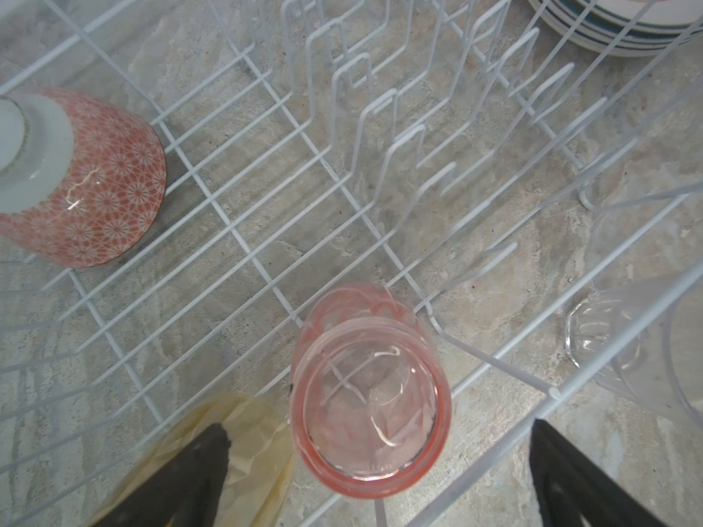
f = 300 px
Q: gap between jaw tips and the pink tumbler? Report lengths in meters. Answer in JSON.
A: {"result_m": 0.022}
Q: In the wrist image, what vertical offset does the pink-red bowl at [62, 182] have from the end effector's pointing axis? Report lengths in meters. Answer in JSON. Use signs: + is up.
A: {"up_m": 0.054}
Q: Identify whether the pink-red bowl is left or right of the gripper in the image. Answer in JSON.
A: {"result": "left"}
Q: If the end effector travels 0.25 metres straight along where it's pointed, does it stop short of the pink-red bowl? Answer in JSON.
A: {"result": false}
